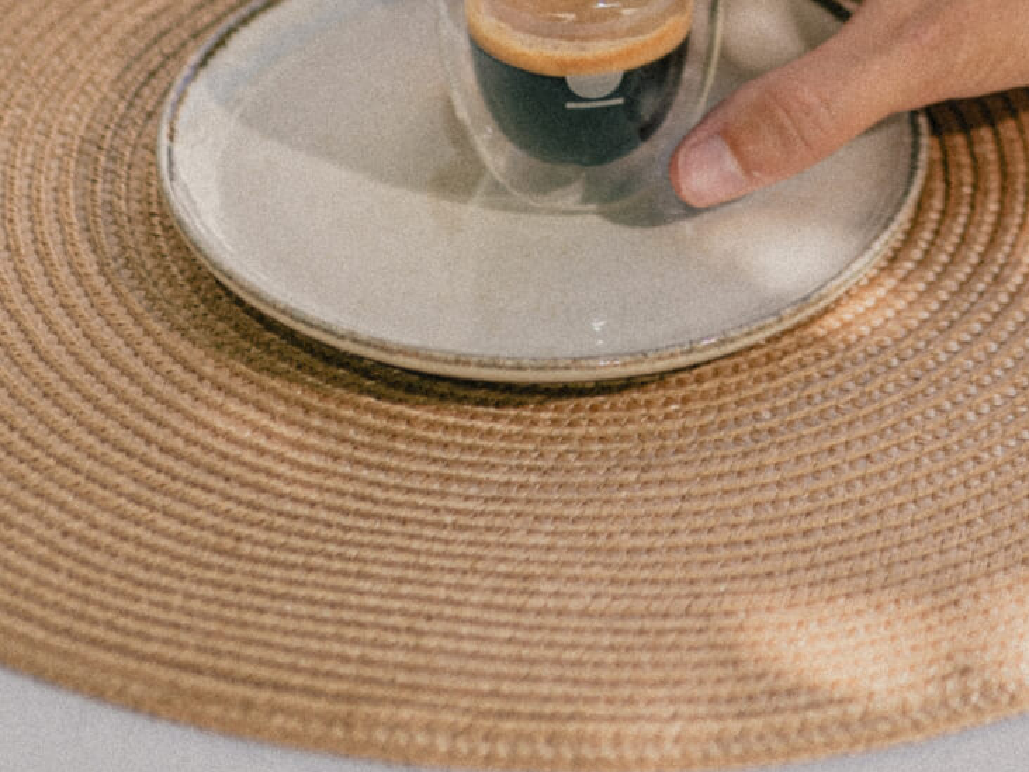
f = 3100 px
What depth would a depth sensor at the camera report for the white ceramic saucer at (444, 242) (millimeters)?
620

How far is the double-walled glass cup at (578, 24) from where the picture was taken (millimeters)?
620

